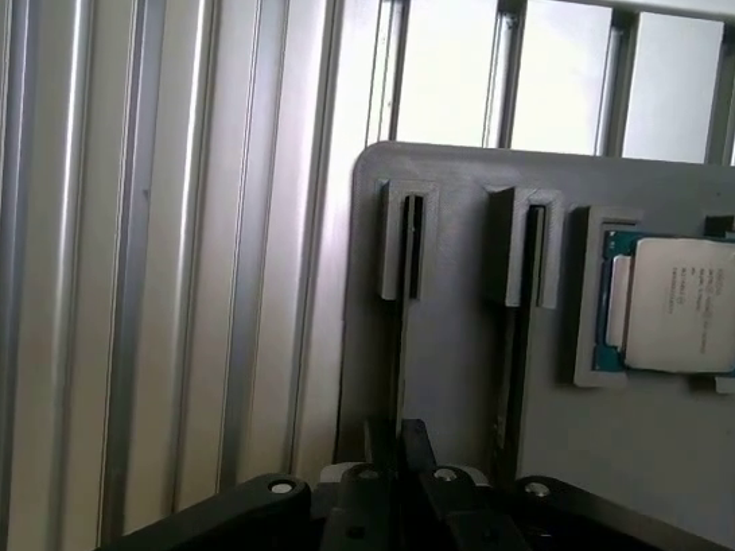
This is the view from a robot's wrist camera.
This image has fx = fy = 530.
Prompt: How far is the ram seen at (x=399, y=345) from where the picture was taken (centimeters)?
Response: 16.5 centimeters.

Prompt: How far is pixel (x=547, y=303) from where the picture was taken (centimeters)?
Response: 15.6 centimeters.

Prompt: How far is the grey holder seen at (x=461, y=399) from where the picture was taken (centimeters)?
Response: 18.0 centimeters.

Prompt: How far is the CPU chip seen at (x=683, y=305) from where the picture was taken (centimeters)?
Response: 17.0 centimeters.

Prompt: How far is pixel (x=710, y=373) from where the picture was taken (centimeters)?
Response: 17.5 centimeters.

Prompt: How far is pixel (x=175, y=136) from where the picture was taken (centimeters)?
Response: 17.8 centimeters.

